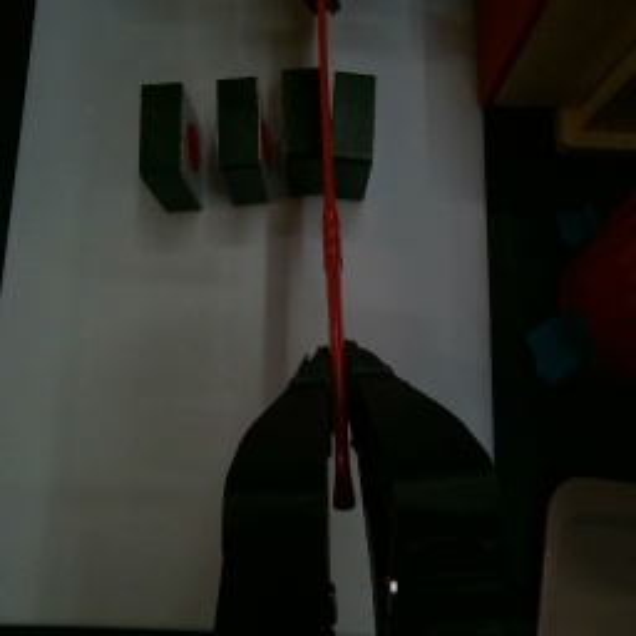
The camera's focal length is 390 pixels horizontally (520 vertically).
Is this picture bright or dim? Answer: Quite dim
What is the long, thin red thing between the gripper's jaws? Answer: A slim red rod or stick
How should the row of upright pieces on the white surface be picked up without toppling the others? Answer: One at a time, gently, from above
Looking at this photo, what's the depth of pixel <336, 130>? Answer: 16.5 centimeters
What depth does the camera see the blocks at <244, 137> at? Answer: 16.1 centimeters
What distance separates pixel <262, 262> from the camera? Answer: 19.1 centimeters
